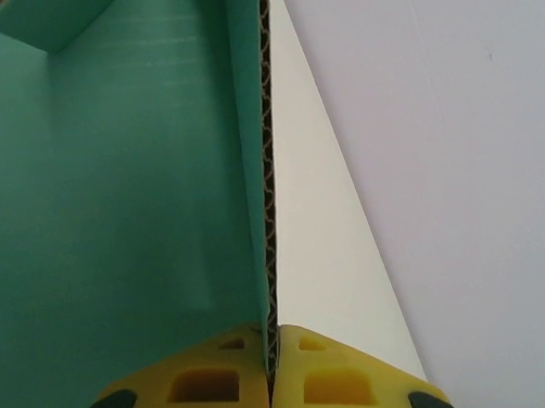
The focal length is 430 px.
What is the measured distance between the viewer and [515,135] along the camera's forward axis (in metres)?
0.404

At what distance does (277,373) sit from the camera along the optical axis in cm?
7.0

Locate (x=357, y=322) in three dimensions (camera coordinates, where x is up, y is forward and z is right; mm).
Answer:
(-121, 437, 87)

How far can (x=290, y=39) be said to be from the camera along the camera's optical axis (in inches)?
17.19

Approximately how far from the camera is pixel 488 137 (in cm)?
41.8

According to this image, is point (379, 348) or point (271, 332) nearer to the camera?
point (271, 332)

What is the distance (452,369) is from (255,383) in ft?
2.021

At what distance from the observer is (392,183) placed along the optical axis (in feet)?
1.619

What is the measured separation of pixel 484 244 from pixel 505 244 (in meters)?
0.021

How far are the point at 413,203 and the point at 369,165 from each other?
0.067 m

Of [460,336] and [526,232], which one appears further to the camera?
[460,336]

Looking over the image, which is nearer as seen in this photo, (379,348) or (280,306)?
(280,306)

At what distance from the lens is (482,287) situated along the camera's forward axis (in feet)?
1.663

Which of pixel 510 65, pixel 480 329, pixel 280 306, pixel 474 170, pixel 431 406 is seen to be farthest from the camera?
pixel 480 329

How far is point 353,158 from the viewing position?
50.4 centimetres

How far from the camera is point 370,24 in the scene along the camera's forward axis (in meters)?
0.424

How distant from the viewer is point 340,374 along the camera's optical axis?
0.073 meters

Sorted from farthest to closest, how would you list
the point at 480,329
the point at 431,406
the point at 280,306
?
the point at 480,329, the point at 280,306, the point at 431,406

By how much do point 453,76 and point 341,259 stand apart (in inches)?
8.33

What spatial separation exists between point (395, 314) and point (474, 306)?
9.6 cm

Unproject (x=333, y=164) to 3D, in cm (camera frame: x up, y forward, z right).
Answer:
(4.4, 46.9, 6.8)

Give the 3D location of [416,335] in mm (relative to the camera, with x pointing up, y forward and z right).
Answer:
(-181, 588, 198)

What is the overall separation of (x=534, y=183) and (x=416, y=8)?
0.685 ft
